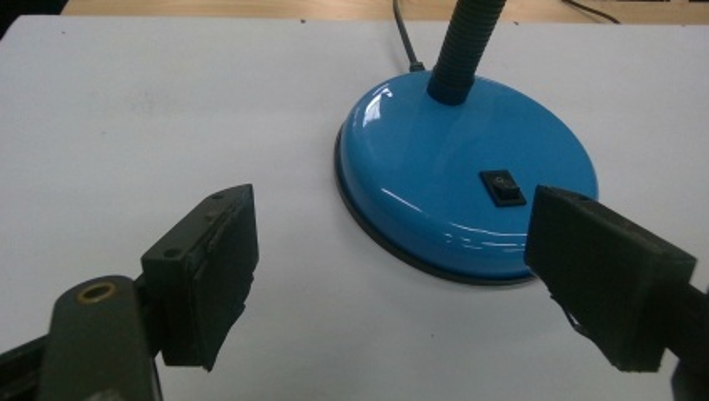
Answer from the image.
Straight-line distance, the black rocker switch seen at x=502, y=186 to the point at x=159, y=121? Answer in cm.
19.0
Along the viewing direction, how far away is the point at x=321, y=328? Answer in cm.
14.5
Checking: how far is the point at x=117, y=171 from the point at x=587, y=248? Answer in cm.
20.2
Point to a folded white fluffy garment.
Not visible
